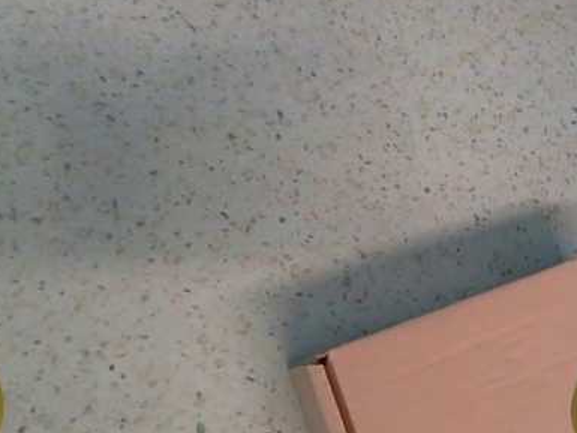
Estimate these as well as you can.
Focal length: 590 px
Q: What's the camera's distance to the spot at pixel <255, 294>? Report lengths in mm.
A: About 249 mm
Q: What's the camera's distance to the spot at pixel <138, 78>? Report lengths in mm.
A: About 265 mm
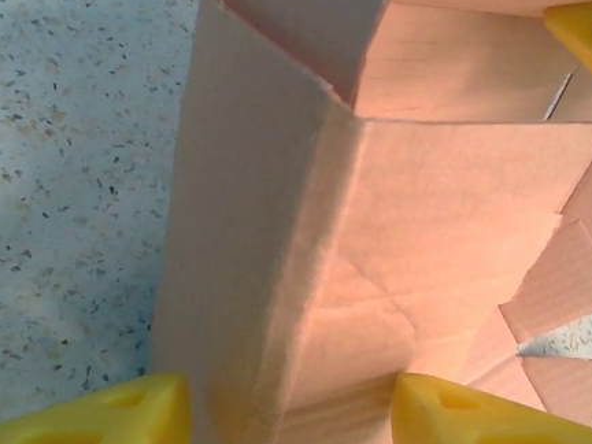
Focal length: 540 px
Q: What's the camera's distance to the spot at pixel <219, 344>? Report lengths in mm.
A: About 89 mm
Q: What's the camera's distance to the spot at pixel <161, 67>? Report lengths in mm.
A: About 184 mm
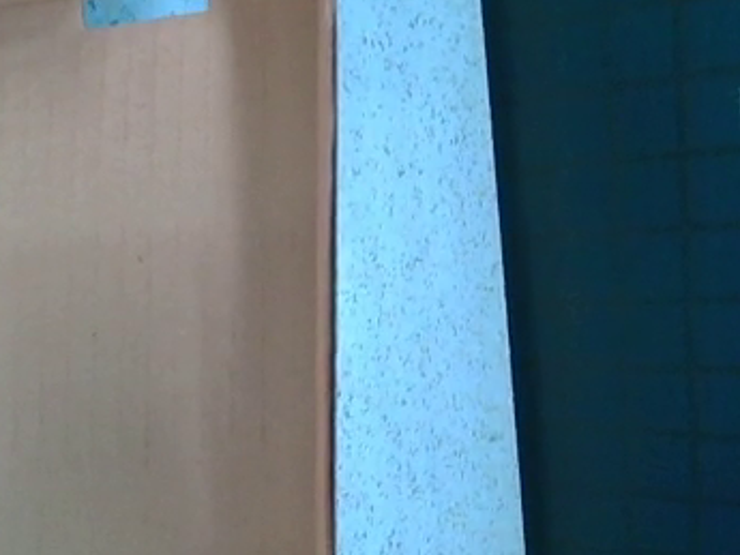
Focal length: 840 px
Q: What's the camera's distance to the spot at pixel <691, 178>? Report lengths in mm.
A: About 438 mm
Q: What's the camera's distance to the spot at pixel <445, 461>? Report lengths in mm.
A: About 390 mm
